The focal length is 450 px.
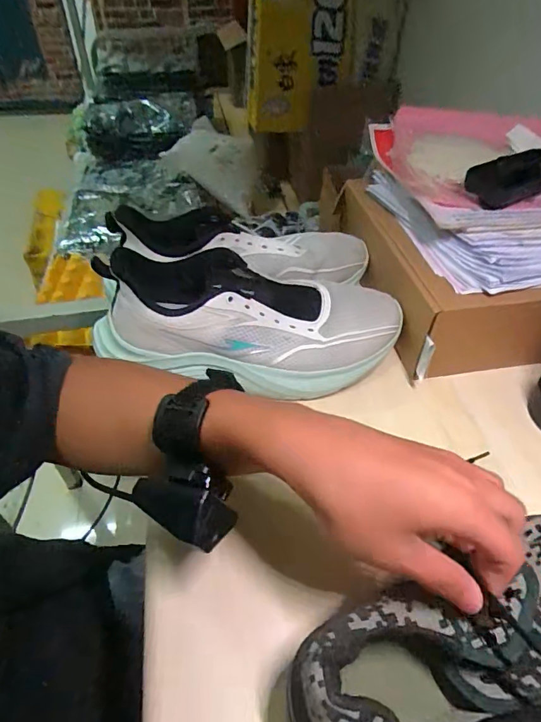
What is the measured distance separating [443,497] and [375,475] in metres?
0.034

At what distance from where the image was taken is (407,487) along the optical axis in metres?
0.220

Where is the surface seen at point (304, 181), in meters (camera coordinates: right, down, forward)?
(0.107, -0.557, 1.390)

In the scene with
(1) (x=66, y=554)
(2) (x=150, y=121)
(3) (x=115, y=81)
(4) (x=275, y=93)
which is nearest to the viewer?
(1) (x=66, y=554)

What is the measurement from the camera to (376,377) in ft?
1.427

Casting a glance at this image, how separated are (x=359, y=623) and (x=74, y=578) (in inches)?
13.01

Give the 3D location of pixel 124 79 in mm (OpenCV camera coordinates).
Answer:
(-570, -1099, 1749)

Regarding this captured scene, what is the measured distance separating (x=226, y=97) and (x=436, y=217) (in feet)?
7.324

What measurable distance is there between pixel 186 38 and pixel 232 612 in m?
2.331

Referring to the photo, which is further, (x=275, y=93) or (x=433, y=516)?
(x=275, y=93)

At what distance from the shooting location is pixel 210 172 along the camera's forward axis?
4.185 feet

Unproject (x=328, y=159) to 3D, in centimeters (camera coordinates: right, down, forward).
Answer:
(16.9, -59.1, 130.9)

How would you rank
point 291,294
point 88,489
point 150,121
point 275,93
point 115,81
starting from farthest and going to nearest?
point 115,81
point 150,121
point 88,489
point 275,93
point 291,294

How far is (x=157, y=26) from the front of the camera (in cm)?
222.4

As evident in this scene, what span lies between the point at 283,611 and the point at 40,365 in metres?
0.242

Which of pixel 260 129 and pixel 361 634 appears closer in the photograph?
pixel 361 634

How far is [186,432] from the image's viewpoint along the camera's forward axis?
27.2 cm

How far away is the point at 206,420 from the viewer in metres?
0.264

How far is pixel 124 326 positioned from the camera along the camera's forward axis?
38.1cm

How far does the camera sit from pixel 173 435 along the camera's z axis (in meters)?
0.276

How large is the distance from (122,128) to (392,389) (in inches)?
55.44

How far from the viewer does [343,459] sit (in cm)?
22.6

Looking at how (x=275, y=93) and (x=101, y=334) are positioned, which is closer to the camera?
(x=101, y=334)
